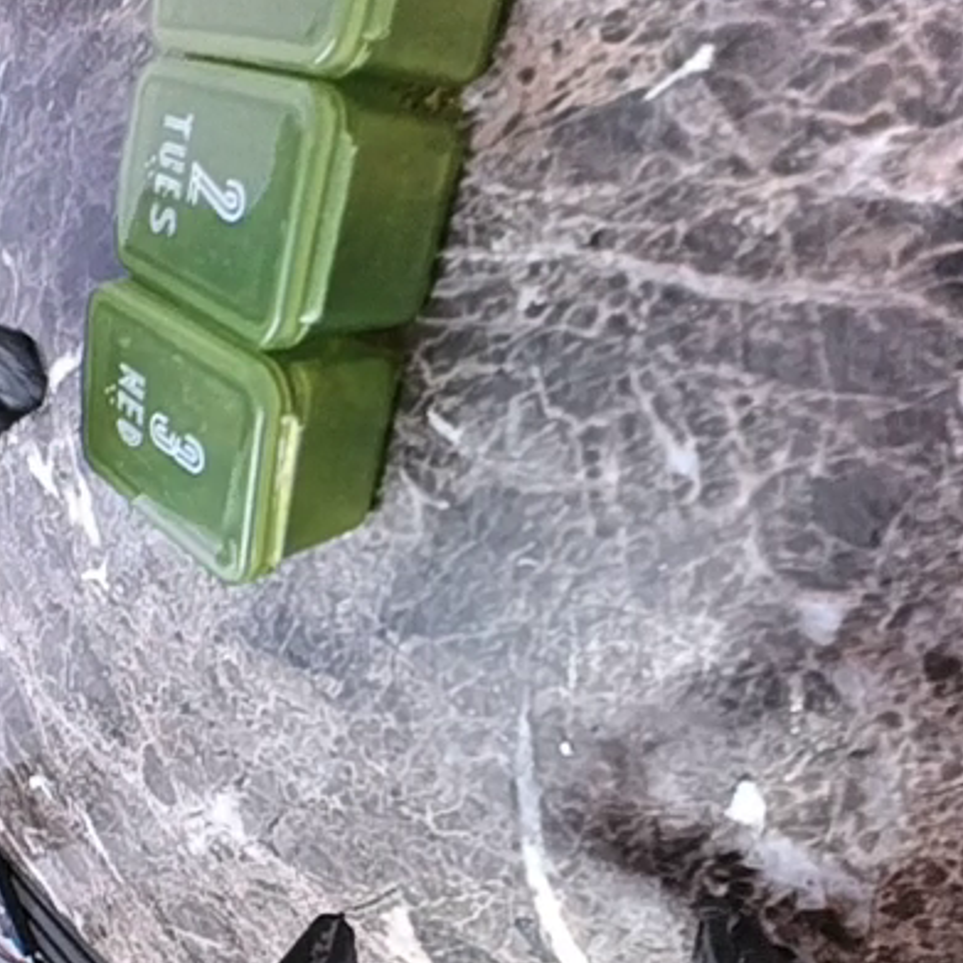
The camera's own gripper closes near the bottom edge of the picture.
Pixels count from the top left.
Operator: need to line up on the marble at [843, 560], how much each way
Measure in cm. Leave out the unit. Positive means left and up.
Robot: -2.9, +5.2
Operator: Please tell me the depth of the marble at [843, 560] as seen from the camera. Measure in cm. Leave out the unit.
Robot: 7.6
